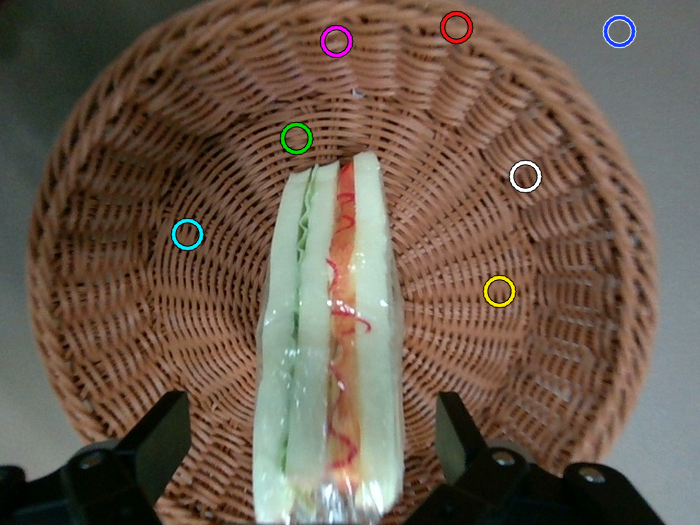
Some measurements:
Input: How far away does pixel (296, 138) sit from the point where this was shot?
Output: 217 mm.
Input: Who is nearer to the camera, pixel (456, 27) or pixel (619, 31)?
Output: Pixel (456, 27).
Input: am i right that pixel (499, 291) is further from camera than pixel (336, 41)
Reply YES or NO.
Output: YES.
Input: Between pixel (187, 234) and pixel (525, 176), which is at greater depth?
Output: Pixel (187, 234).
